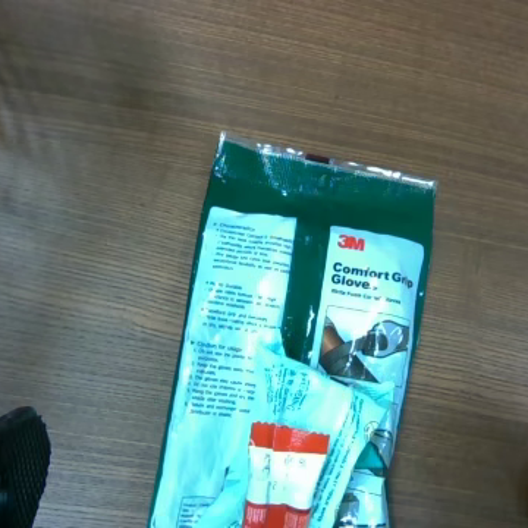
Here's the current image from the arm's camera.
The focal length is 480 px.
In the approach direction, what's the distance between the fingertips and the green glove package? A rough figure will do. 160 mm.
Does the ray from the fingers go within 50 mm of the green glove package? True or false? False.
